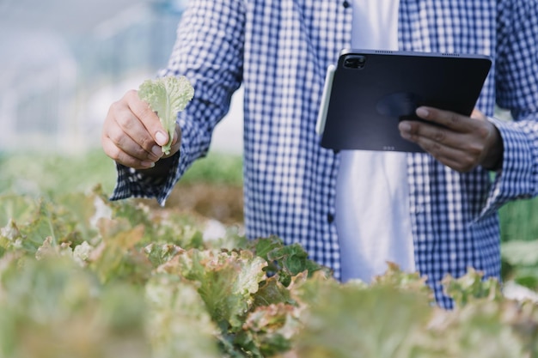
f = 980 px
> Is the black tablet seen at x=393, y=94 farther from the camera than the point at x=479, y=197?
nope
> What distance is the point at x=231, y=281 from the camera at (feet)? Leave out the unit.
3.3
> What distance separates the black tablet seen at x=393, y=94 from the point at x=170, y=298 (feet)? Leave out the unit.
2.1
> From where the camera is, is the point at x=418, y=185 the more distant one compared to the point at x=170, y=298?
yep
